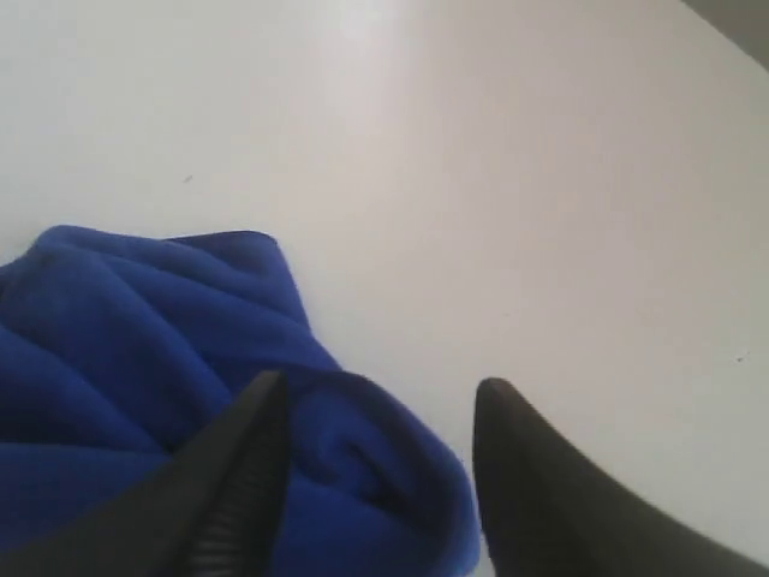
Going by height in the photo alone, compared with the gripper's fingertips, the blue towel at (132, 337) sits higher.
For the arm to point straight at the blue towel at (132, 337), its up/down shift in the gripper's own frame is 3.7 cm down.
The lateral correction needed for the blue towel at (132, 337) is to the left.
